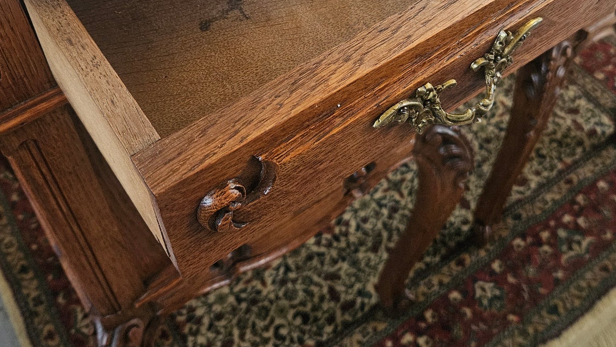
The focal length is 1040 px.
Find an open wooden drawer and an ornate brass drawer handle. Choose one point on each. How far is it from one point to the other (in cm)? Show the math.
Open wooden drawer: at (317, 20), depth ≈ 63.3 cm
Ornate brass drawer handle: at (429, 93), depth ≈ 55.8 cm
Offset in the image plane ≈ 7.3 cm
Depth offset = 63.3 − 55.8 = 7.5 cm
Distance = √(offset in the image plane² + depth offset²) = √(7.3² + 7.5²) = 10.5 cm
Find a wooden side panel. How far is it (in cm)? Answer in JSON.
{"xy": [91, 88], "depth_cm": 50.4}
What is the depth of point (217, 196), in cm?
49.9
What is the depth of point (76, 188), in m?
0.64
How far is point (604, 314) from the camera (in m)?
0.90
